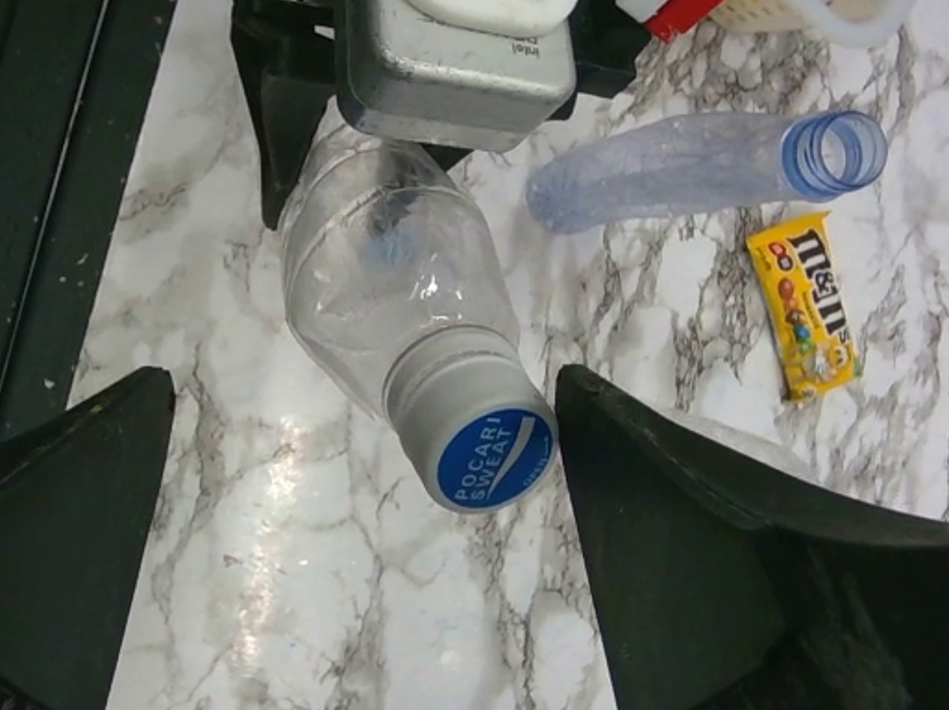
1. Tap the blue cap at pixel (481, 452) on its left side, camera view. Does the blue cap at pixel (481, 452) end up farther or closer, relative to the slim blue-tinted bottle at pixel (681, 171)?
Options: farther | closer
closer
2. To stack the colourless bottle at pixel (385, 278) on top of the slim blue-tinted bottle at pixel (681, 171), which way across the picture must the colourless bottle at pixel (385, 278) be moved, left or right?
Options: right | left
right
